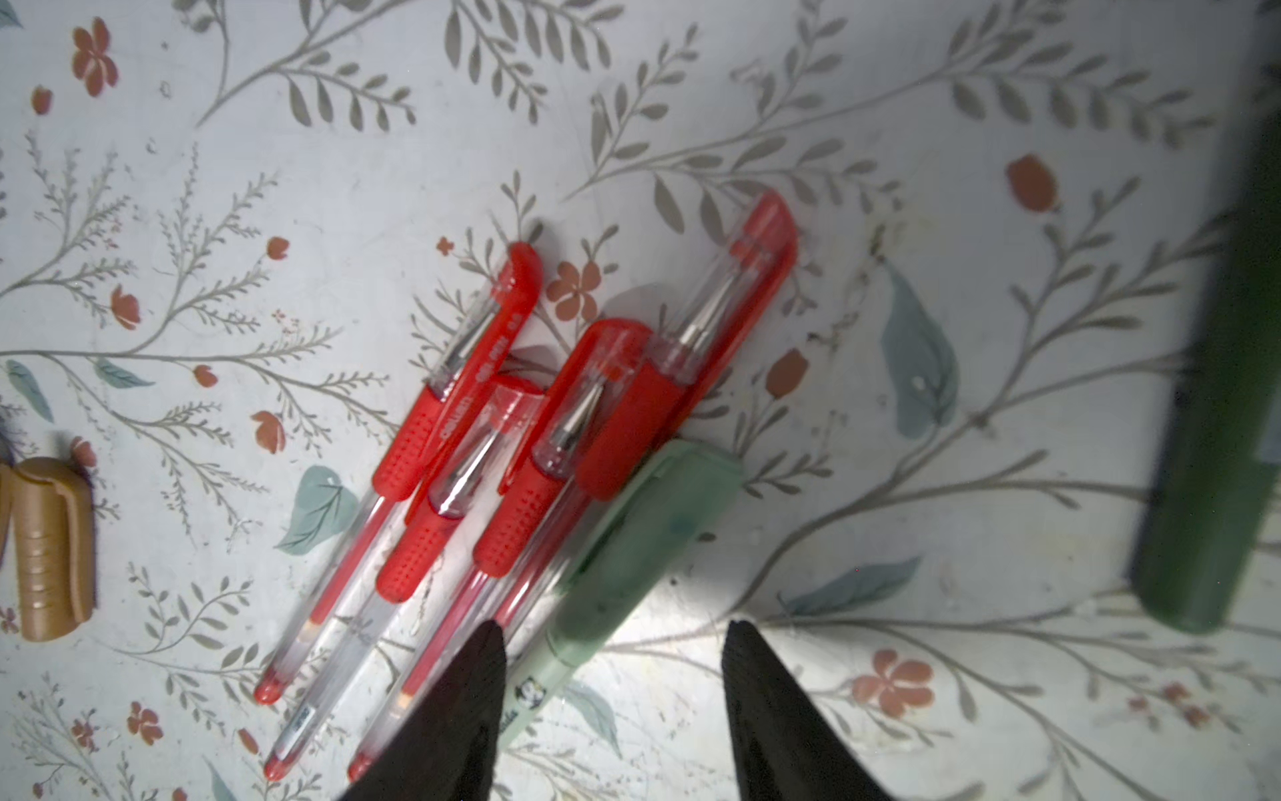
How wide is the pale green pen where the fingers would close on it? -> 0.7 in
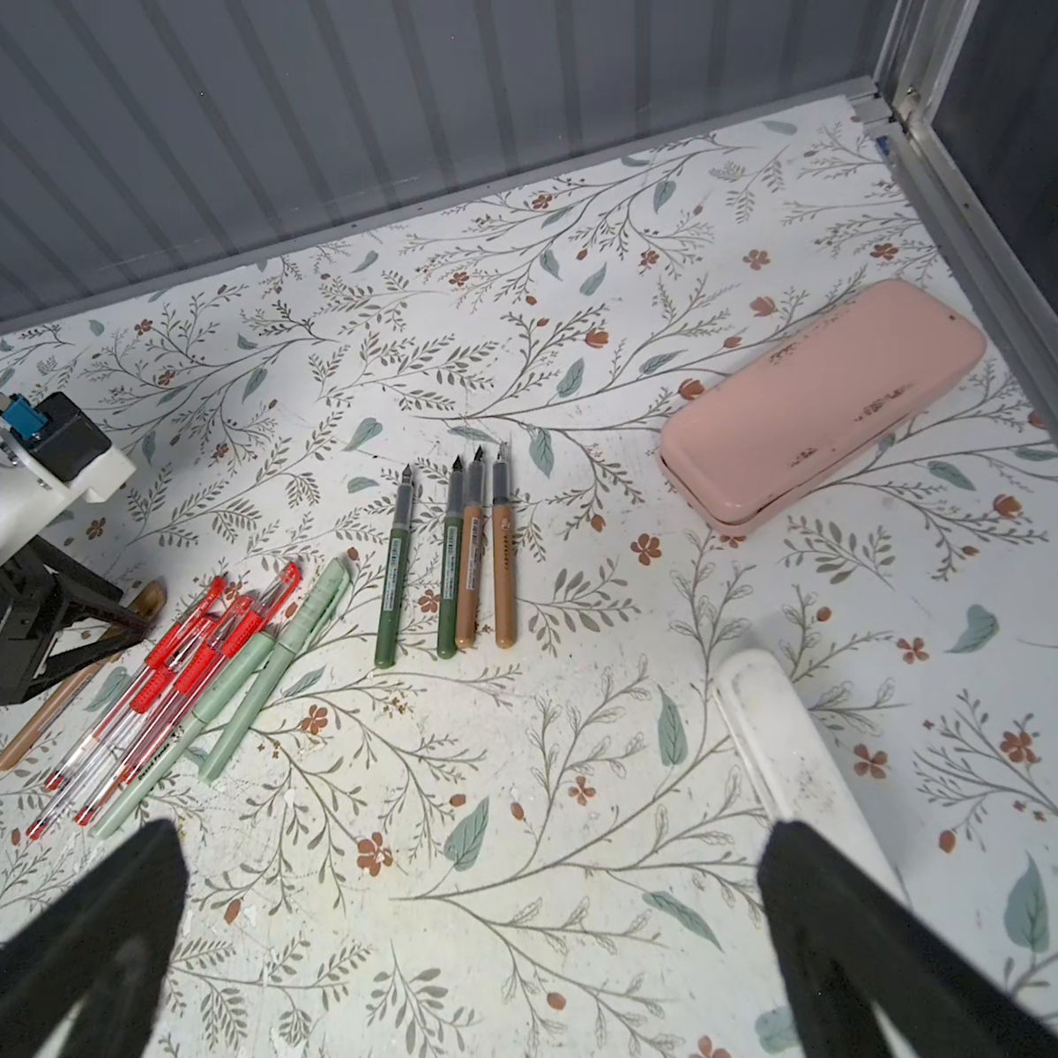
How wide is the pink case where the fingers would close on it? -> 2.8 in
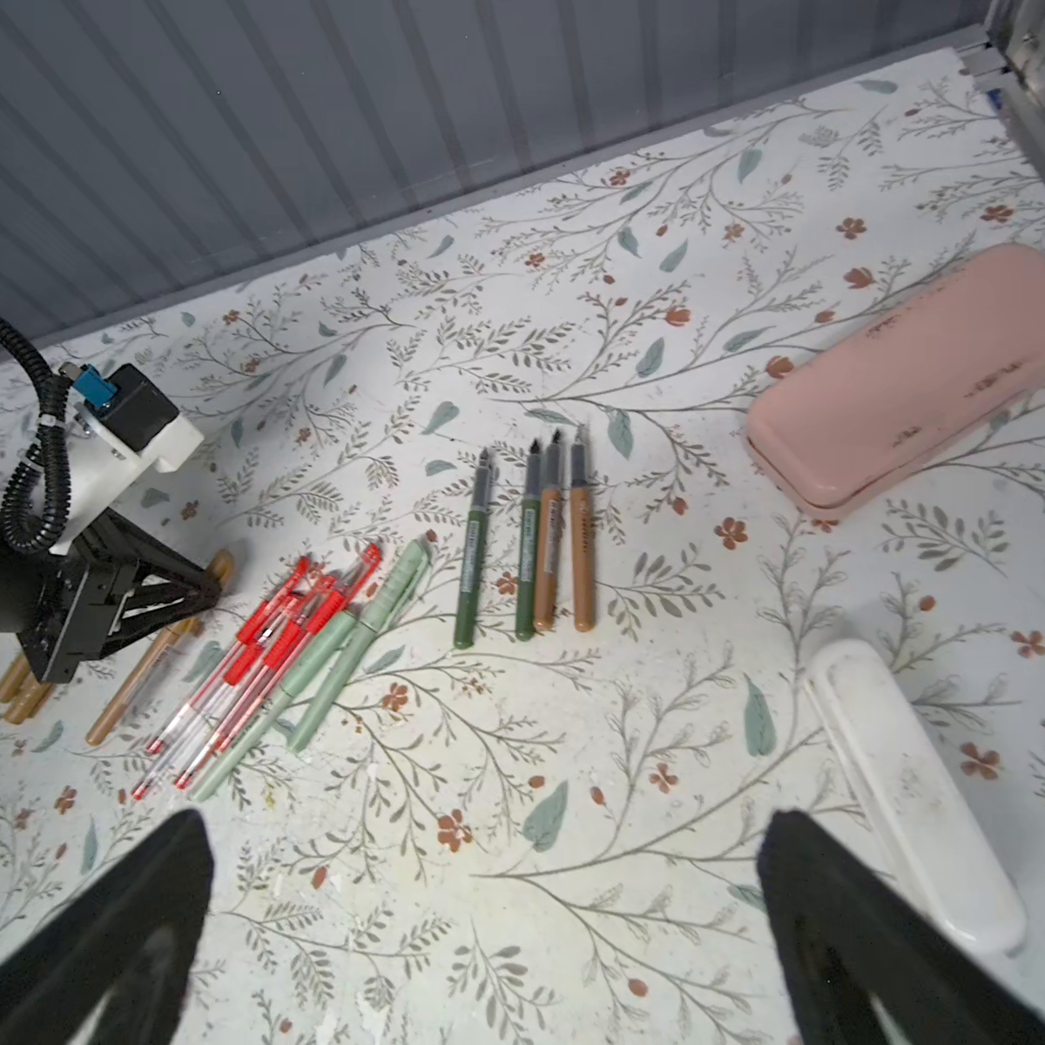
How wide is the white oblong tray where the fingers would close on it? -> 1.3 in
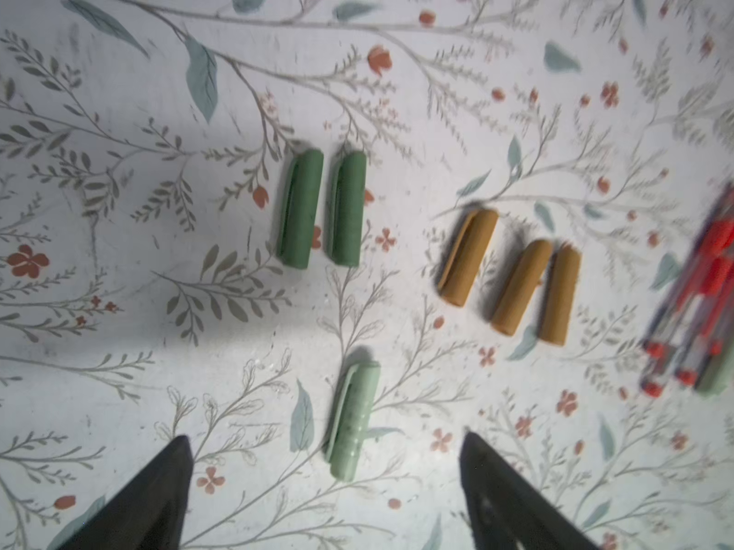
How wide is the pale green pen cap where the fingers would close on it? -> 0.8 in
